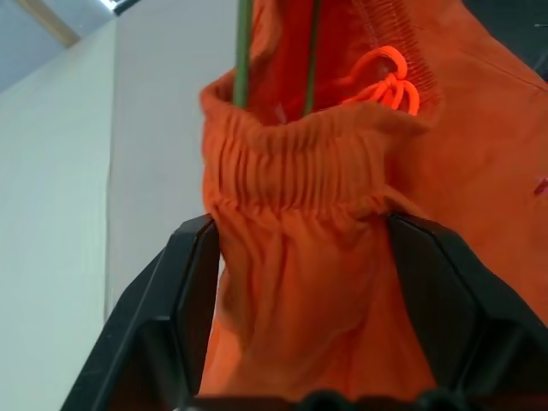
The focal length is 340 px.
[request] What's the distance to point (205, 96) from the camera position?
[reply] around 96 mm
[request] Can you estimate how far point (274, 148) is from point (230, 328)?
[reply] around 51 mm
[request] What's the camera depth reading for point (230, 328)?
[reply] around 95 mm
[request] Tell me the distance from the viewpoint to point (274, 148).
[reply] around 85 mm
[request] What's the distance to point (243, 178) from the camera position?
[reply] around 87 mm
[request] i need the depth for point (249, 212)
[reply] around 89 mm
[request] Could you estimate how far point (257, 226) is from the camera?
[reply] around 89 mm
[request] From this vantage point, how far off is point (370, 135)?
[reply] around 91 mm
